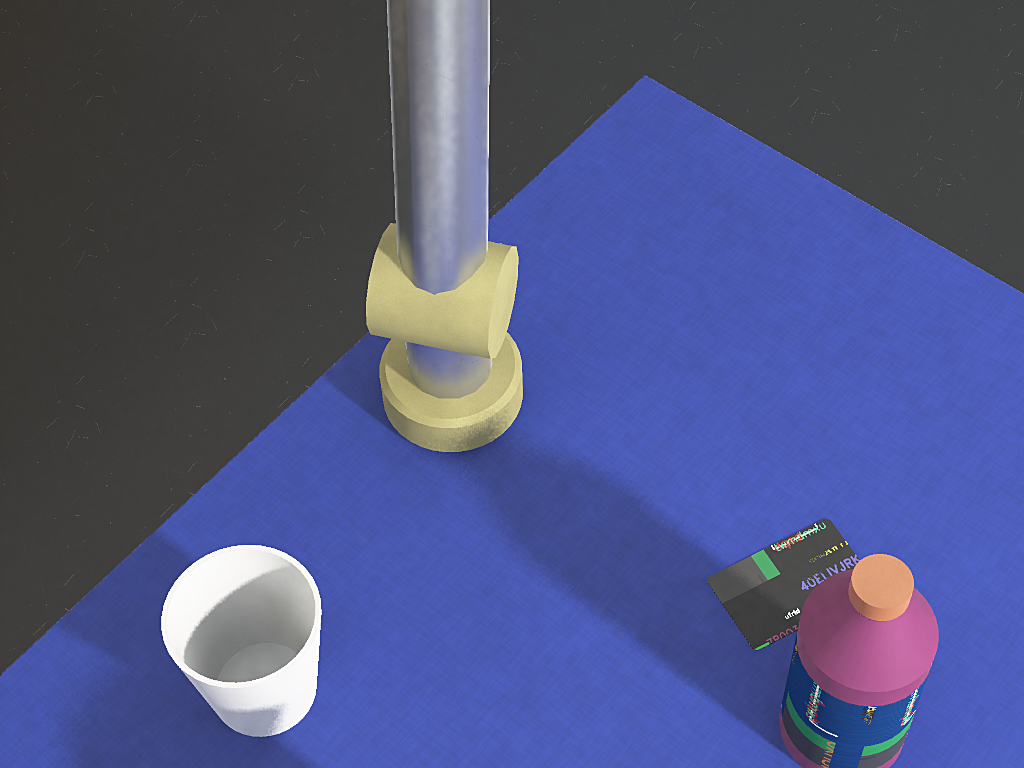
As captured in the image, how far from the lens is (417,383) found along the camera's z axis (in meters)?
1.142

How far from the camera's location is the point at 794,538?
1117 mm

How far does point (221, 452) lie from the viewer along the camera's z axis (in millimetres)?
2156

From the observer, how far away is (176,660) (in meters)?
0.984

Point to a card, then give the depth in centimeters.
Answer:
(781, 581), 110.1 centimeters

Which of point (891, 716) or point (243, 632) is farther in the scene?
point (243, 632)

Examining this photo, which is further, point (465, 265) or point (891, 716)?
point (465, 265)

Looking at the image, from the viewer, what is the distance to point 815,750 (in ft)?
3.314

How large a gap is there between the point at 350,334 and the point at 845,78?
2.448ft

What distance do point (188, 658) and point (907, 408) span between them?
0.466 meters

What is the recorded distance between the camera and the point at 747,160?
128.6cm

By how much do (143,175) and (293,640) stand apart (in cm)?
142.8

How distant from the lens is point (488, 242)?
1077 millimetres

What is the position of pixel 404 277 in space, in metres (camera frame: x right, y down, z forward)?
(-0.061, -0.060, 1.062)

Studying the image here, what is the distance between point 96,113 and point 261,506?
1.440m

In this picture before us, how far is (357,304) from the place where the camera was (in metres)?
2.270

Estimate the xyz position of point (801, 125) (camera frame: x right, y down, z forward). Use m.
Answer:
(0.372, -0.332, 2.414)

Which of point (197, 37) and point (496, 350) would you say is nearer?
point (496, 350)

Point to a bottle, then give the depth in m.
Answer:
(858, 667), 0.931 m
